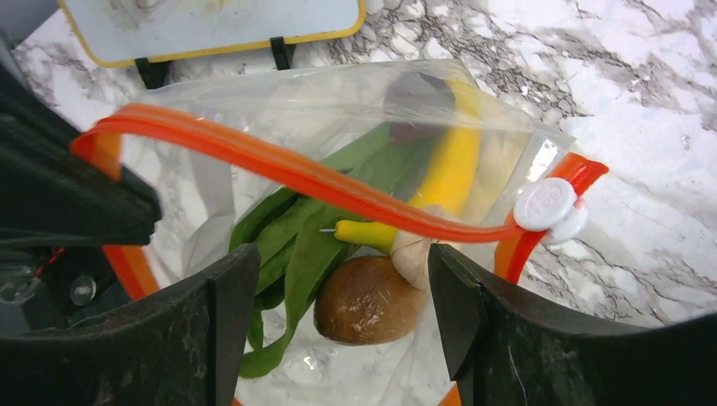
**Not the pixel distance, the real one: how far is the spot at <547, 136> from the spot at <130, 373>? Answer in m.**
0.326

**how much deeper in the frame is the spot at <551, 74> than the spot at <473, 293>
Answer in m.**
0.222

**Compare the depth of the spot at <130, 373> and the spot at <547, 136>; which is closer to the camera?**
spot at <130, 373>

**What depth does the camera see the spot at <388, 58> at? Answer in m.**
0.350

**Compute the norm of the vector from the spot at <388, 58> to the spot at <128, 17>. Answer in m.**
0.256

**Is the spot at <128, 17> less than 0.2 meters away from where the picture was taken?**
no

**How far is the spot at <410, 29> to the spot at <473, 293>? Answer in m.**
0.321

